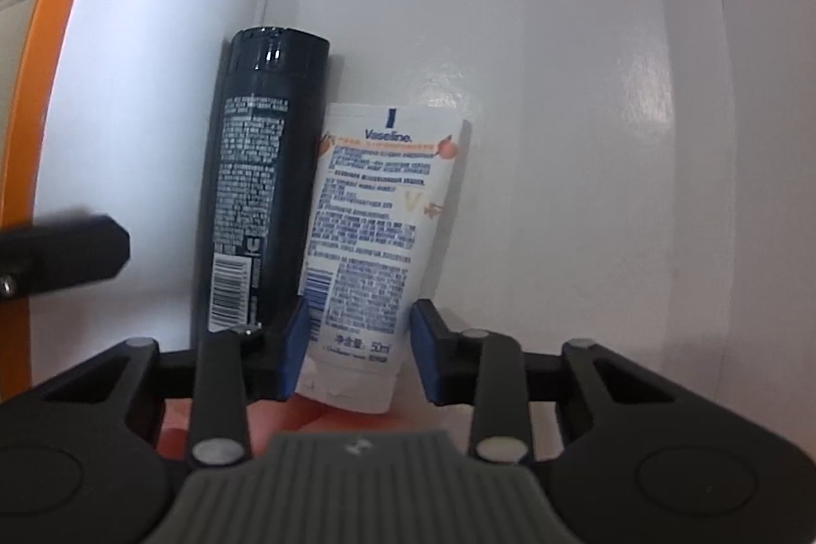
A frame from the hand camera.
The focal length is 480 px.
Please compute the straight-line distance between the white Vaseline tube at (375, 240) and the dark bottle at (259, 180). I need it in cm. Tell me briefly.
Best guess: 4.3cm.

check: width of the white Vaseline tube at (375, 240) < 8cm?
yes

what depth is the white Vaseline tube at (375, 240) at
I need it in cm. Answer in a sentence.
It's about 15.3cm away.

Work out how long the white Vaseline tube at (375, 240) is. I need it in cm. Tell me briefly.
Roughly 9.8cm.

